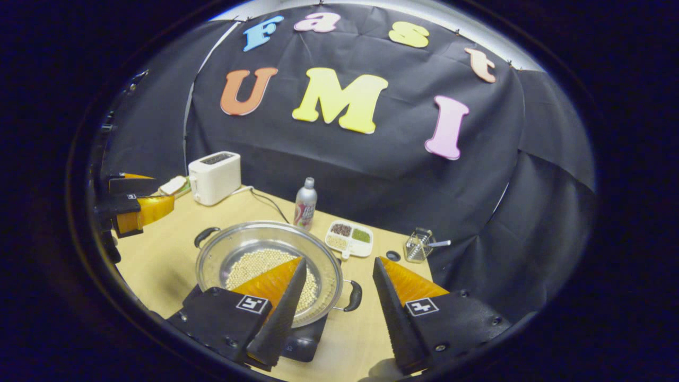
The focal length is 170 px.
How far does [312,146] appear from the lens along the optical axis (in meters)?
0.679

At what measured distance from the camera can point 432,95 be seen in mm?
509

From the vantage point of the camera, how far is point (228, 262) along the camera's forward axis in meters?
0.273

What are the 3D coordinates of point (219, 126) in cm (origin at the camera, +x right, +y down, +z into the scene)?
(-66.0, -42.7, 68.6)

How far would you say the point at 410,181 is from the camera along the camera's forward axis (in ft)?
2.194

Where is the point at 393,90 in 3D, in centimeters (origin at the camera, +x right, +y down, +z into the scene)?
(21.3, -47.0, 54.0)

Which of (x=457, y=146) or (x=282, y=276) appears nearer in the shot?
(x=282, y=276)

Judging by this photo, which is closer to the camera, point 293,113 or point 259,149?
point 293,113

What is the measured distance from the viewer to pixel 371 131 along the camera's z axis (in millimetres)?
622

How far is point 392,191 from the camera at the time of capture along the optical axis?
703mm

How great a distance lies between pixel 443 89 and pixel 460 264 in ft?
3.249

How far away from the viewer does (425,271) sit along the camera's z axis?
0.460 m

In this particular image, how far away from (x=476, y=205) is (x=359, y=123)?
0.681m

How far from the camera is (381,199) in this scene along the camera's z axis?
2.388 ft

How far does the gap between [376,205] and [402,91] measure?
0.566 metres

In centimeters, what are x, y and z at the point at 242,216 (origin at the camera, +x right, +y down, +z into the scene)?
(-35.7, 8.8, 55.0)

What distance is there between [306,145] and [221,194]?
0.418 m

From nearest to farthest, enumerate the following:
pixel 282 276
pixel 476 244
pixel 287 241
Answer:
pixel 282 276
pixel 287 241
pixel 476 244

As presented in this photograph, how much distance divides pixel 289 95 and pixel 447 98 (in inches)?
26.35

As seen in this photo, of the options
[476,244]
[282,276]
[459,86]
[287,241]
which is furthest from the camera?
[476,244]

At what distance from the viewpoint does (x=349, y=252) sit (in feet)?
1.629

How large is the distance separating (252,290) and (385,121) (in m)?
0.687

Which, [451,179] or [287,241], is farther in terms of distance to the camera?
[451,179]
